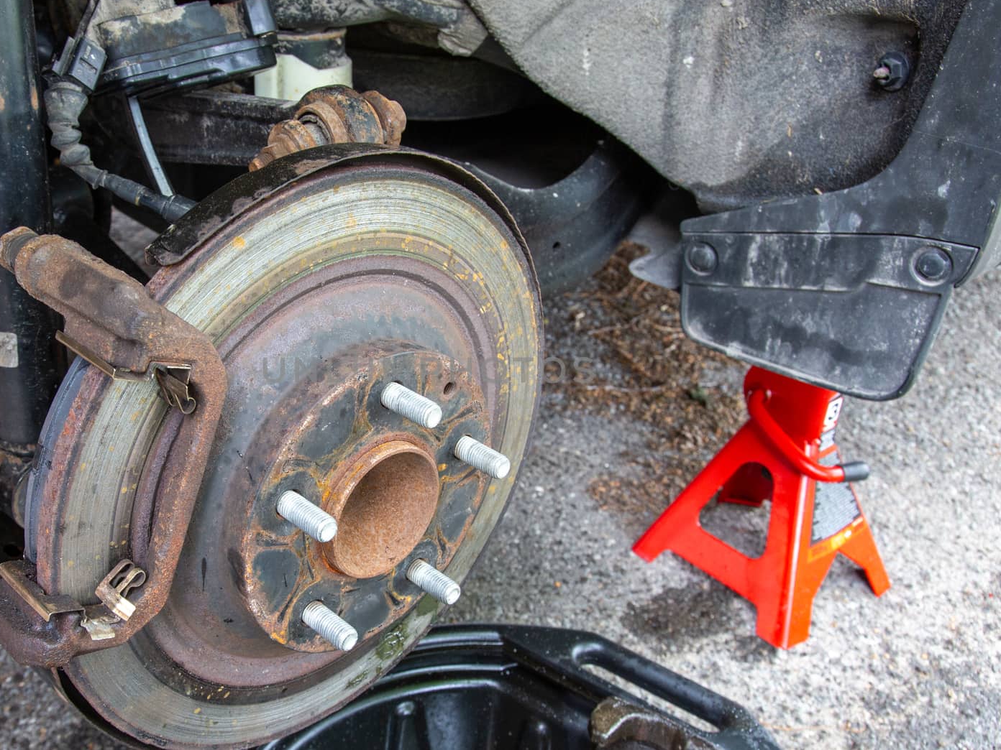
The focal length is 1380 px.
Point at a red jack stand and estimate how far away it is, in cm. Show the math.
Location: (795, 512)
Opposite edges: (761, 636), (791, 379)
Size in the image = sqrt((791 - 761)**2 + (636 - 379)**2) = 259 px
Physical size ~ 19.0 cm
Distance = focal length * physical size / size in the image = 1380 * 19.0 / 259 = 101.2 cm
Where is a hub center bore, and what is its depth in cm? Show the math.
Location: (382, 508)
Opposite edges: (346, 575), (414, 443)
Size in the image = sqrt((414 - 346)**2 + (575 - 443)**2) = 148 px
Physical size ~ 7.1 cm
Distance = focal length * physical size / size in the image = 1380 * 7.1 / 148 = 66.2 cm
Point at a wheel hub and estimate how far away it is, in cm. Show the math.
Location: (359, 491)
Opposite edges: (283, 644), (431, 351)
Size in the image = sqrt((431 - 283)**2 + (644 - 351)**2) = 328 px
Physical size ~ 15.0 cm
Distance = focal length * physical size / size in the image = 1380 * 15.0 / 328 = 63.1 cm
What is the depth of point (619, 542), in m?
1.07
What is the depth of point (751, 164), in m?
0.84
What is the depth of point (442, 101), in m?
0.94
